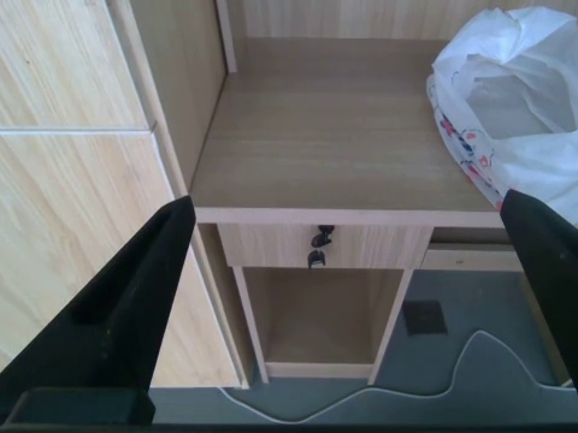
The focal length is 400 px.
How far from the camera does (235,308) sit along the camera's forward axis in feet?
2.55

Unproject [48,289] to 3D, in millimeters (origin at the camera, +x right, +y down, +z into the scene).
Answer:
(-405, 123, 685)

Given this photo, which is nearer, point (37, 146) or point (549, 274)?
point (549, 274)

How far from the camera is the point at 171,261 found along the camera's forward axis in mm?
108

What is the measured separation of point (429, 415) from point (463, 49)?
853 mm

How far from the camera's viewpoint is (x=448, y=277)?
1.22m

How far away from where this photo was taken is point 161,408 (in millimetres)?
1011

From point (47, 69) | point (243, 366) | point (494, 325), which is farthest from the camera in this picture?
point (494, 325)

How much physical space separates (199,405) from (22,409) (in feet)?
3.45

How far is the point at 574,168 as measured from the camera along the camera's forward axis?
38.7 cm

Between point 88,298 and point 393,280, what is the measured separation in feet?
2.24

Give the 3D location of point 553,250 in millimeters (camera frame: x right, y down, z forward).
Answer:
(65, 8, 94)

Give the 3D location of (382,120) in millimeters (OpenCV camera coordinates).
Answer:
(142, -145, 600)

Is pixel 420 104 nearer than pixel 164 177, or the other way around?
pixel 164 177

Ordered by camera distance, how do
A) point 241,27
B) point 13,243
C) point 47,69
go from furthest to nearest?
point 241,27
point 13,243
point 47,69

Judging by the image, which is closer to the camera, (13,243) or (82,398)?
(82,398)

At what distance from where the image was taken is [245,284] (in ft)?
2.23

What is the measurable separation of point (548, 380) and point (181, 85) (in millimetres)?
1137

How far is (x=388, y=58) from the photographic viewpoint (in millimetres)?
725

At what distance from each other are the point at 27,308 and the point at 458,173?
30.62 inches

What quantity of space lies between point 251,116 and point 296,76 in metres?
0.13

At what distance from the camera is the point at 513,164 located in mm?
413

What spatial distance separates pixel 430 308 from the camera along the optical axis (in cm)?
114.1
